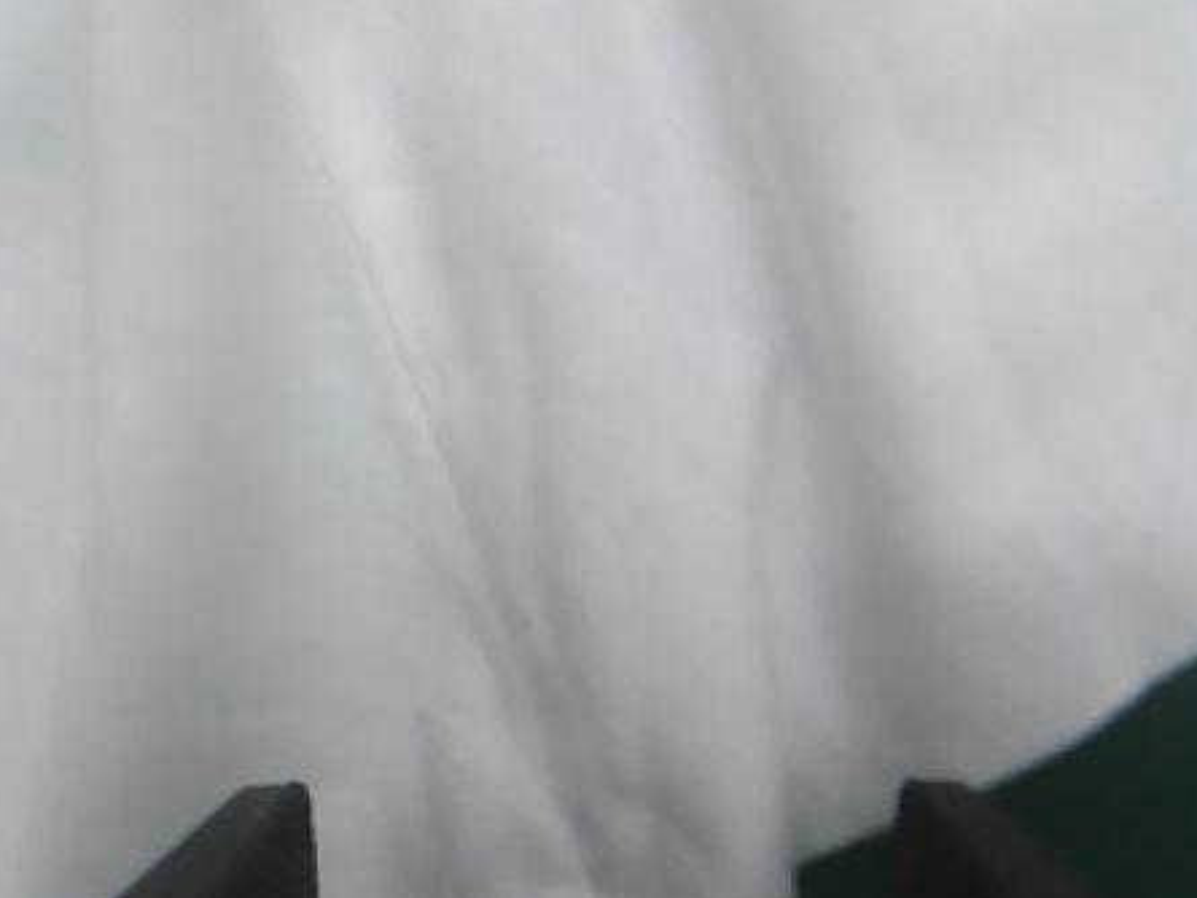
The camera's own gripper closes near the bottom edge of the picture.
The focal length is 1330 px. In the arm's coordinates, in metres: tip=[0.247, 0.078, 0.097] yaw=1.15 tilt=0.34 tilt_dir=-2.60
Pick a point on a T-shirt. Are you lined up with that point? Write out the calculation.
T-shirt: pixel (595, 410)
Spot straight below the gripper: (634, 814)
Offset right in the picture ≈ -0.004 m
Offset up in the picture ≈ 0.042 m
Picture right, in the arm's axes = (cos(yaw), sin(yaw)) = (cos(1.15), sin(1.15)) = (0.408, 0.913)
Picture up, in the arm's axes = (-sin(yaw), cos(yaw)) = (-0.913, 0.408)
Move = offset right × picture right + offset up × picture up = -0.004 × (0.408, 0.913) + 0.042 × (-0.913, 0.408) = (-0.040, 0.013) m
Goal = tip + move = (0.247, 0.078) + (-0.040, 0.013) = (0.207, 0.091) m
Length of the move = √((-0.040)² + 0.013²) = 0.042 m
Lined up (within 0.02 m)? 0.042 ≥ 0.02, so no
